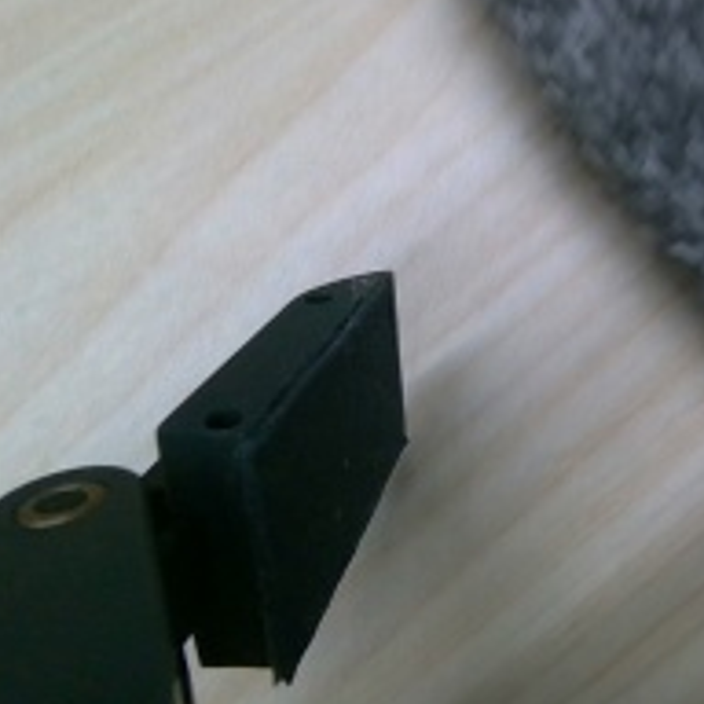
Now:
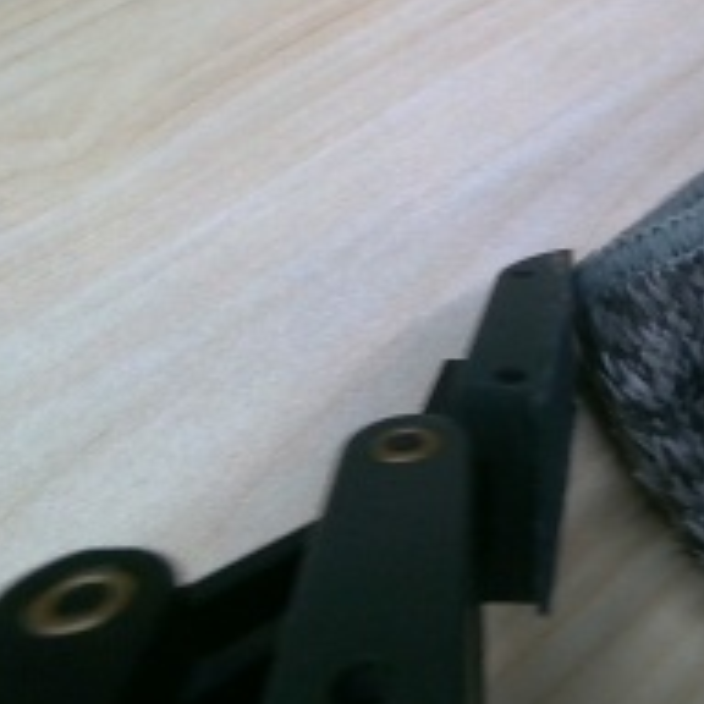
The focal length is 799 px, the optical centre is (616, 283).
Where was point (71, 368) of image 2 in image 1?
[34, 123]
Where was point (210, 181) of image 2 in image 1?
out of view
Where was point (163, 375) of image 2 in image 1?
[113, 128]
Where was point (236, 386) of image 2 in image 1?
[176, 135]
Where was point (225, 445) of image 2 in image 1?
[167, 183]
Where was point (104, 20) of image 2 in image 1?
out of view
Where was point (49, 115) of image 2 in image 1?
out of view
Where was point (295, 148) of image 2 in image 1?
out of view
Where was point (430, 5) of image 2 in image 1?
out of view
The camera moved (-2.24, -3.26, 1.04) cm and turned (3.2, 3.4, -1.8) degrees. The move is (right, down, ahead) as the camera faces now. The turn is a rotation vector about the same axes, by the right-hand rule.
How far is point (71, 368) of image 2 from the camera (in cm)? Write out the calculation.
Match in image 1: (34, 123)
Lens distortion: too large to triangulate
Depth by eye ≈ 10.7 cm
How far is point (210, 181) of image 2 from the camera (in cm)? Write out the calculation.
Match in image 1: out of view, so can't triangulate
Depth by eye ≈ 11.9 cm
